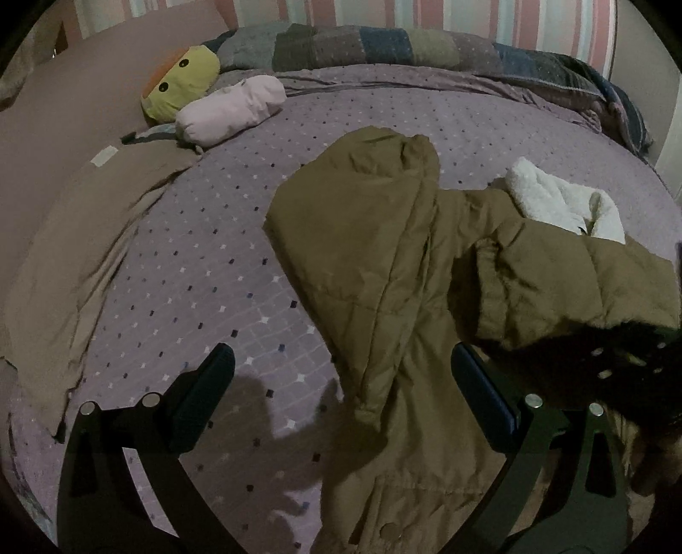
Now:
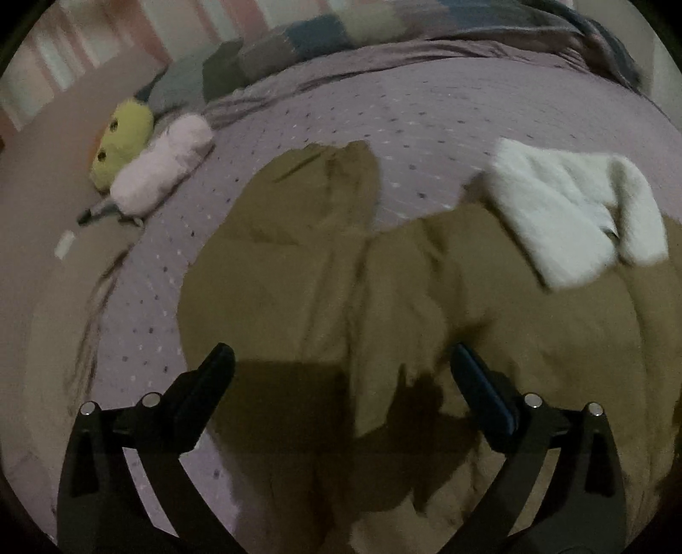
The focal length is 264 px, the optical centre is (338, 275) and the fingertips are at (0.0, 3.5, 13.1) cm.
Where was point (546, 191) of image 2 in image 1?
[543, 191]
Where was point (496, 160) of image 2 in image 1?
[514, 167]
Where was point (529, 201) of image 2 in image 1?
[531, 193]
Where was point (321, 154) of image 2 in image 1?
[394, 135]
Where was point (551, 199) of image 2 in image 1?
[545, 196]
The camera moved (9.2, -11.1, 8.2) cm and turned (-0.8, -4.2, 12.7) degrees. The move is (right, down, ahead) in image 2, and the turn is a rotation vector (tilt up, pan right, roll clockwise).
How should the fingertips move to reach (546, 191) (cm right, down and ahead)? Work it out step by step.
Match in image 1: (543, 191)
Lens distortion: too large to triangulate
Depth: about 17.2 cm
Right of the camera: about 18.5 cm
Down from the camera: about -7.5 cm
Offset = (right, down, depth) - fingertips = (18.5, -7.5, 17.2) - (0.0, 3.5, 13.1) = (18.5, -11.0, 4.1) cm
If I closed now, would that point be between the fingertips? no
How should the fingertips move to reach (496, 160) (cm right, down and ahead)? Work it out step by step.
Match in image 1: (514, 167)
Lens distortion: too large to triangulate
Depth: about 19.5 cm
Right of the camera: about 14.6 cm
Down from the camera: about -10.7 cm
Offset = (right, down, depth) - fingertips = (14.6, -10.7, 19.5) - (0.0, 3.5, 13.1) = (14.6, -14.2, 6.4) cm
If I closed now, would that point be between the fingertips? no
